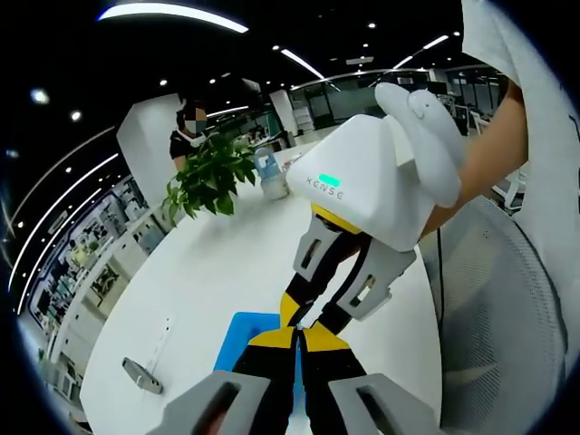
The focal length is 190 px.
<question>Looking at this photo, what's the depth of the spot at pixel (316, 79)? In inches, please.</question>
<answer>164</answer>
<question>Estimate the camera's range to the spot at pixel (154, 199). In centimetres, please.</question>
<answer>243</answer>
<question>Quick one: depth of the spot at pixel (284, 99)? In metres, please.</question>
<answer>4.53</answer>
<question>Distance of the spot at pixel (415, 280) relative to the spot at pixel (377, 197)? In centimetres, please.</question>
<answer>31</answer>
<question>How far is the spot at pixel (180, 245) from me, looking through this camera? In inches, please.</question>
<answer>29</answer>
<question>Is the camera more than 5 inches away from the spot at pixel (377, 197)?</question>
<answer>no</answer>
